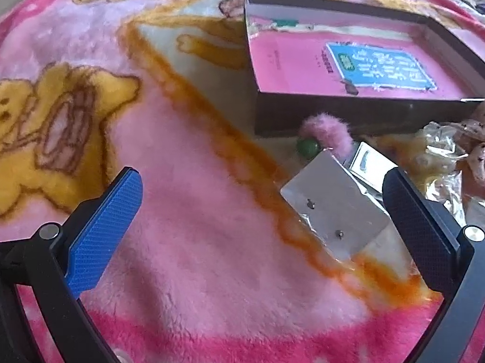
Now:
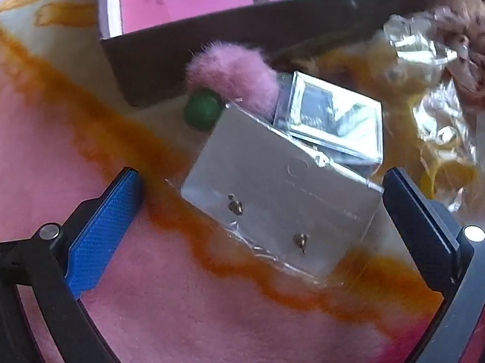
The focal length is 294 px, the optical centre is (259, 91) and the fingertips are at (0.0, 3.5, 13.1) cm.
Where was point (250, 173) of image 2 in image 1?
[323, 189]
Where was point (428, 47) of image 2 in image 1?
[450, 147]
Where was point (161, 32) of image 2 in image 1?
[296, 99]
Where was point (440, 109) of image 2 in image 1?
[445, 188]
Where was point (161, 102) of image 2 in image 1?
[277, 137]
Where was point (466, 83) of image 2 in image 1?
[479, 175]
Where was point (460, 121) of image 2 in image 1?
[456, 199]
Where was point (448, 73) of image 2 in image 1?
[464, 166]
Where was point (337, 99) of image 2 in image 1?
[383, 164]
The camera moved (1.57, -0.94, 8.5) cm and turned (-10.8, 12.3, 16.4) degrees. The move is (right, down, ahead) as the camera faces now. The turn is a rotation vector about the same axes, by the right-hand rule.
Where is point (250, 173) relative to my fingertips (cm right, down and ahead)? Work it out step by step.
Match in image 1: (323, 189)
Lens distortion: too large to triangulate
Depth by eye ≈ 9.8 cm
Right of the camera = (x - centre x) · depth / focal length = (250 - 259) · 9.8 / 294 = -0.3 cm
Down from the camera = (y - centre y) · depth / focal length = (173 - 91) · 9.8 / 294 = 2.7 cm
Offset = (right, down, depth) - fingertips = (-0.3, 2.7, 9.8) - (0.0, 3.5, 13.1) = (-0.3, -0.8, -3.3) cm
If I closed now, would that point be between the fingertips? maybe
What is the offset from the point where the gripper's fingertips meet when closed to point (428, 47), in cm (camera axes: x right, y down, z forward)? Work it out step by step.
Match in image 1: (450, 147)
Lens distortion: too large to triangulate
Depth by eye ≈ 14.0 cm
Right of the camera ≈ 9.2 cm
Down from the camera ≈ -2.4 cm
Offset = (right, down, depth) - fingertips = (9.2, -2.4, 14.0) - (0.0, 3.5, 13.1) = (9.2, -5.9, 0.9) cm
If I closed now, would that point be between the fingertips? no
